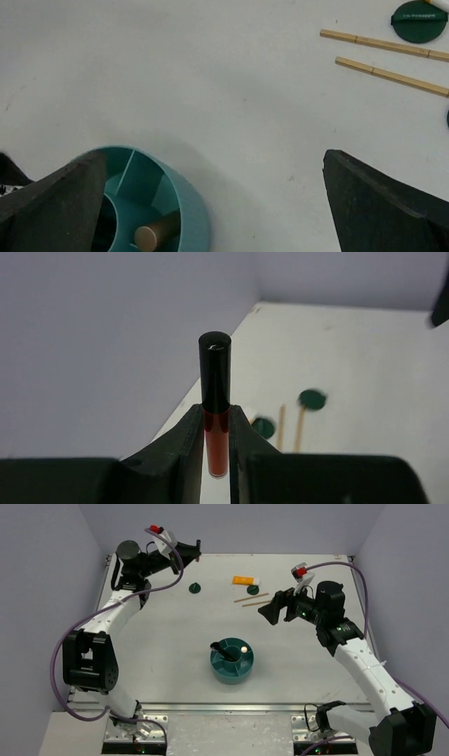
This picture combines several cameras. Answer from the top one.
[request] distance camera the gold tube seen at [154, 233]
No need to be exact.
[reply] 297 mm from the camera.
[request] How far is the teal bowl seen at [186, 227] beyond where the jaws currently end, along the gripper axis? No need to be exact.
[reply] Roughly 50 mm ahead of the tips.
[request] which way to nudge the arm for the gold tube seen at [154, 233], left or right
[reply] Looks like left.
